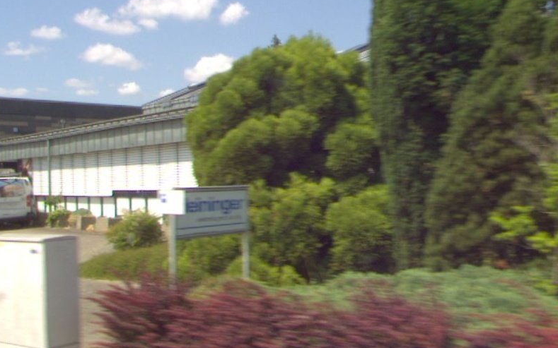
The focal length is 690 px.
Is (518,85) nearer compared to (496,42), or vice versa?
(518,85)

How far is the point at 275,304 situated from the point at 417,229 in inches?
146

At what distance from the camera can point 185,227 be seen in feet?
22.5

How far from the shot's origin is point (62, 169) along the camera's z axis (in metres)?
27.2

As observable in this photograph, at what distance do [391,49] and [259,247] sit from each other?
10.4ft

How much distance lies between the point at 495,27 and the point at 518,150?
131 centimetres

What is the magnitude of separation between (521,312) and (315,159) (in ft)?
16.4

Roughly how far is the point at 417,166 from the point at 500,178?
1220 millimetres

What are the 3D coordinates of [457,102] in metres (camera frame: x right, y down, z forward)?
(2.05, -0.80, 7.83)

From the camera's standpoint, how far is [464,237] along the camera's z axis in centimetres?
685

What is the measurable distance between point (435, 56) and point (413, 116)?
4.63 feet

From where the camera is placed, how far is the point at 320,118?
10.1 metres

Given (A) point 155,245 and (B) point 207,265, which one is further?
(A) point 155,245

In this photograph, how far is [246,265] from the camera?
9.25 meters

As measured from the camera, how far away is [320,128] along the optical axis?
10.1m

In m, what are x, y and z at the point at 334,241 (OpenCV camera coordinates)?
(0.92, 1.07, 11.32)

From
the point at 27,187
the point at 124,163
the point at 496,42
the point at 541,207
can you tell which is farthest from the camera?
the point at 27,187

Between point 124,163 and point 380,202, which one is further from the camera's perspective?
point 124,163

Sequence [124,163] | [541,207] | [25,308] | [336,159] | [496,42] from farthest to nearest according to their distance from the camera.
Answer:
[124,163], [336,159], [496,42], [541,207], [25,308]

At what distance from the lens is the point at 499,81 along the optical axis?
6740 mm

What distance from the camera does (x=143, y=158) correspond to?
21736mm

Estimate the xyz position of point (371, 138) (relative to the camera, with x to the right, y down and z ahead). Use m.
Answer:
(1.35, -0.49, 10.00)

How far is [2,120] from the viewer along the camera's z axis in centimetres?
5421
